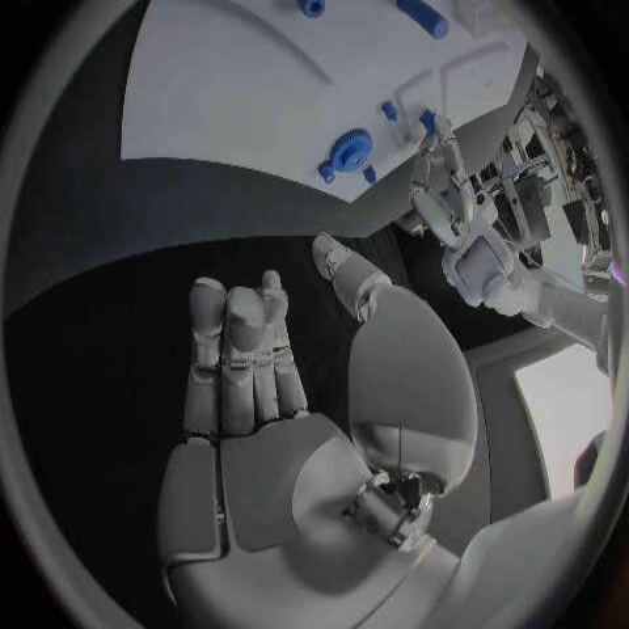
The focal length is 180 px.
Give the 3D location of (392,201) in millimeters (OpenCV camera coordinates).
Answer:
(261, -283, 479)

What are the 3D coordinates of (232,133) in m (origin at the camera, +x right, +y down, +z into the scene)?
(-0.068, -0.129, 0.117)

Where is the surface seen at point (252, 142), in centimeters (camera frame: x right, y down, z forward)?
(-5.6, -13.4, 13.7)

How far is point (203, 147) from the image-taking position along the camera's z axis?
11.4cm

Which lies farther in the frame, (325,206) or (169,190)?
(325,206)

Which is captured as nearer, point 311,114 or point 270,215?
point 311,114

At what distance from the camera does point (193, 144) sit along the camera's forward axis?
105mm

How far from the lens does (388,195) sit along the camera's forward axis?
1.401 feet

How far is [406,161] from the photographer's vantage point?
0.28 metres

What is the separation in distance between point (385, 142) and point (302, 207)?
17.7 centimetres

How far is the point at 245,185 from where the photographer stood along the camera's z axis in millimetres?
193

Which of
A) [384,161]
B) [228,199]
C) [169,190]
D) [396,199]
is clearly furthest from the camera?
[396,199]

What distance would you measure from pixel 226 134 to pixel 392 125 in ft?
0.69

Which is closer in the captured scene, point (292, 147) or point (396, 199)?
point (292, 147)

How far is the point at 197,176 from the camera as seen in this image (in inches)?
5.48

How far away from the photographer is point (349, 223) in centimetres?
52.3

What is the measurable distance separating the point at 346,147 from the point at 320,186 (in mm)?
91

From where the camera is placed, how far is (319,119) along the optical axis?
0.14 metres

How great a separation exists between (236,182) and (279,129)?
7.5 centimetres

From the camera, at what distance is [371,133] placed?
181mm

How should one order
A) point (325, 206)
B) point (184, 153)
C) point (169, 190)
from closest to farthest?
point (184, 153) → point (169, 190) → point (325, 206)

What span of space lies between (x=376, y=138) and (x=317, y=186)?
112 mm
